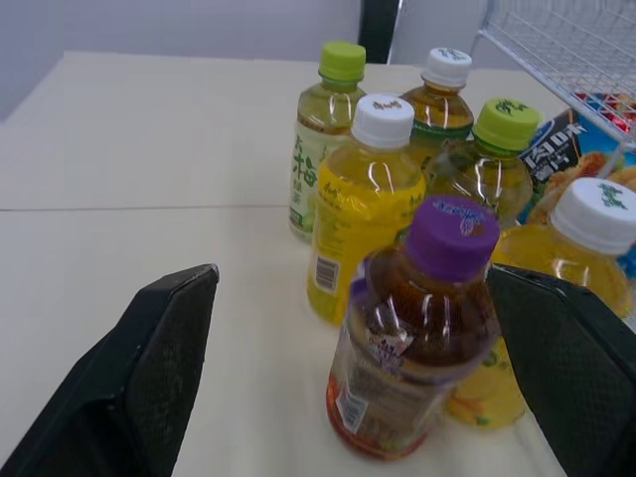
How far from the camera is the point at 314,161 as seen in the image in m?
0.283

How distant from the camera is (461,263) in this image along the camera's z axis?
13.6 centimetres

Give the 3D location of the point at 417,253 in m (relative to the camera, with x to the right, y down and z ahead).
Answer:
(0.036, 0.005, 0.143)

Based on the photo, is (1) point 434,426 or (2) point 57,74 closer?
(1) point 434,426

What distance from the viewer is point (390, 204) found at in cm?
20.6

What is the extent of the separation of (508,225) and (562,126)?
15.3 cm

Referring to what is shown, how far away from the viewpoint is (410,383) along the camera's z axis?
0.158 meters

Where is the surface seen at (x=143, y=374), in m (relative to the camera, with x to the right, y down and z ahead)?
(-0.028, 0.021, 0.061)

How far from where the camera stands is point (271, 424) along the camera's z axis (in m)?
0.227

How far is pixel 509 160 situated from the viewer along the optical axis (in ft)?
0.697

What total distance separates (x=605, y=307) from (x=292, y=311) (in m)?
0.232

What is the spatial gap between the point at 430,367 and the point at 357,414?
65 mm

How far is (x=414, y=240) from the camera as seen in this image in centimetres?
14.4

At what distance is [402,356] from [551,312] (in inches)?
3.17

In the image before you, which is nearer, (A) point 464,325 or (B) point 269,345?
(A) point 464,325

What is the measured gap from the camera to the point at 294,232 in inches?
13.52

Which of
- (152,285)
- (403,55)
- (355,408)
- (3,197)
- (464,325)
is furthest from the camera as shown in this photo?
(403,55)
